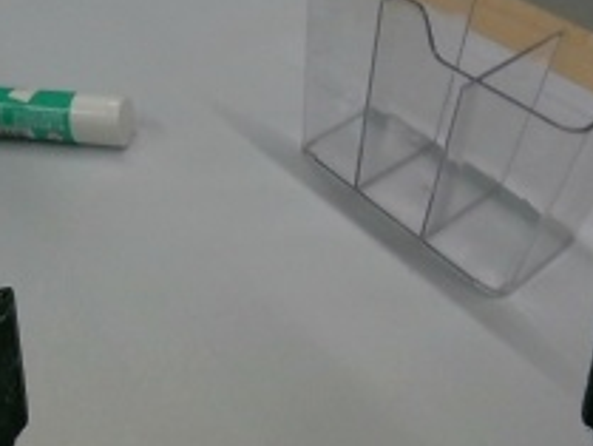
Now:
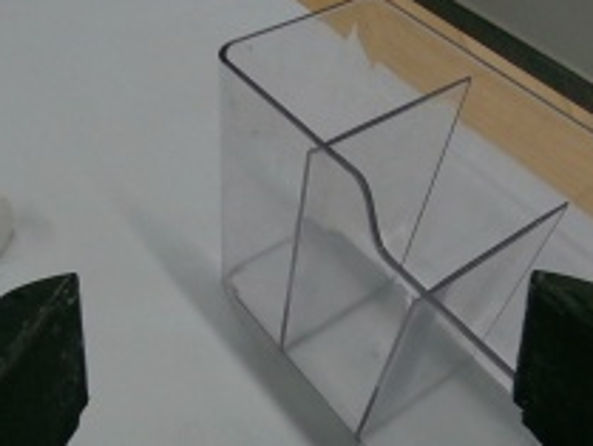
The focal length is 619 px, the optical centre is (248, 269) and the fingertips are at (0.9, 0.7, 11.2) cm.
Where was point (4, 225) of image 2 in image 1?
[130, 124]
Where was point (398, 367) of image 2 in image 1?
[446, 190]
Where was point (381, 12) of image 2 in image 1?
out of view
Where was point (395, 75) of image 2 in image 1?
out of view
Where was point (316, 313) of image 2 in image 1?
[381, 163]
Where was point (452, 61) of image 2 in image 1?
out of view
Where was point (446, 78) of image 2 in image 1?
out of view
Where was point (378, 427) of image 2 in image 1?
[437, 230]
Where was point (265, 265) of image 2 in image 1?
[337, 137]
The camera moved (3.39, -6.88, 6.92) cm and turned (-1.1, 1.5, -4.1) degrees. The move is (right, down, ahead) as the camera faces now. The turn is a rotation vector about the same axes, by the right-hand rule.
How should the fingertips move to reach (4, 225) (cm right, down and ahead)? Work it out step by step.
In image 1: (130, 124)
Lens distortion: small
With the camera's turn undone = (130, 124) rotated by (1.1, -1.5, 4.1) degrees = (124, 102)
Parallax in y = 102 − 225 = -123 px
Pixels from centre = 102 − 269 = -167 px
Depth = (focal length × move down − pixels from centre × move ahead) / parallax = (619 × (-6.88) − (-167) × 6.92) / (-123) = (-4258.72 − (-1155.64)) / (-123) = -3103.08 / (-123) = 25.2 cm
Right of the camera = (x − centre x) × depth / focal length = (4 − 248) × 25.2 / 619 = -9.9 cm
Down from the camera = (y − centre y) × depth / focal length = (225 − 269) × 25.2 / 619 = -1.8 cm
Offset = (right, down, depth) − fingertips = (-9.9, -1.8, 25.2) − (0.9, 0.7, 11.2) = (-10.8, -2.5, 14.0) cm
Between the fingers? no
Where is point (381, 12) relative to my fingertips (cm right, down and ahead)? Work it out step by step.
In image 1: out of view, so can't triangulate
Depth by eye ≈ 19.2 cm
Right of the camera = (x − centre x) × depth / focal length = (381 − 248) × 19.2 / 619 = 4.1 cm
Down from the camera = (y − centre y) × depth / focal length = (12 − 269) × 19.2 / 619 = -8.0 cm
Offset = (right, down, depth) − fingertips = (4.1, -8.0, 19.2) − (0.9, 0.7, 11.2) = (3.2, -8.7, 8.0) cm
Between the fingers? no
